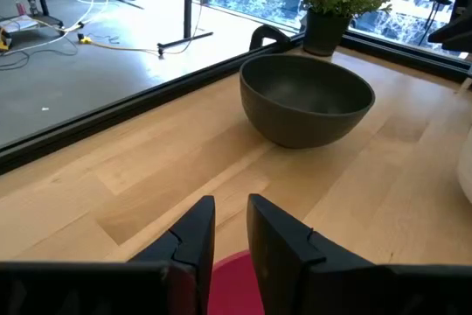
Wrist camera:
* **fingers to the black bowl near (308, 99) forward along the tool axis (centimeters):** 29.8
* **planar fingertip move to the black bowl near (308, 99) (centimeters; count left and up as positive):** -13.1, 0.2
